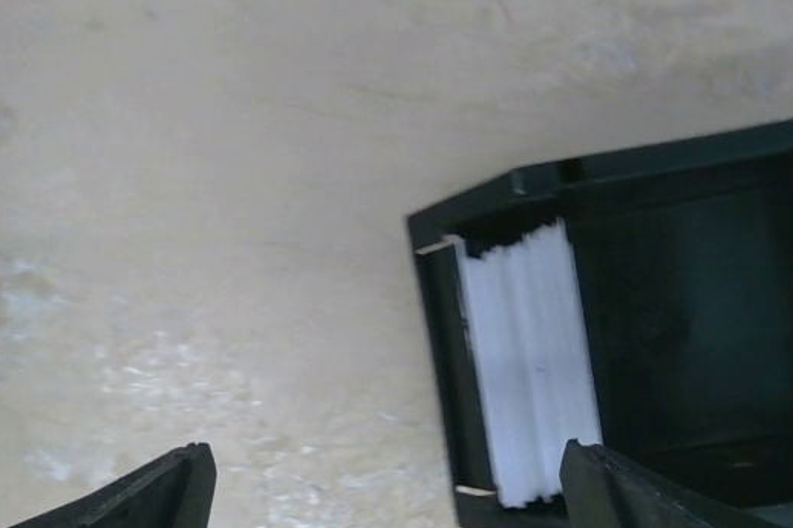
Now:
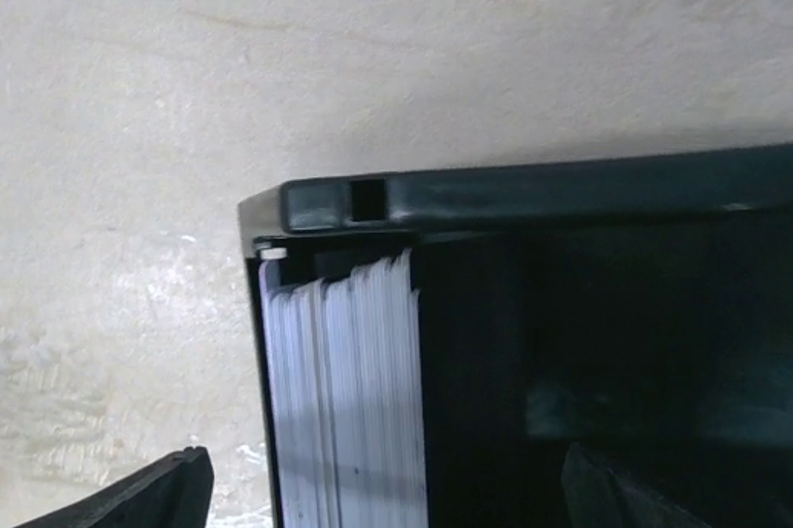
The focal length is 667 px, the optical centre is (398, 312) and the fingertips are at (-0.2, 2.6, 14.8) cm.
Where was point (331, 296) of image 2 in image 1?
[512, 254]
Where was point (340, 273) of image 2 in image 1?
[511, 239]
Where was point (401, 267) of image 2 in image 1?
[559, 228]
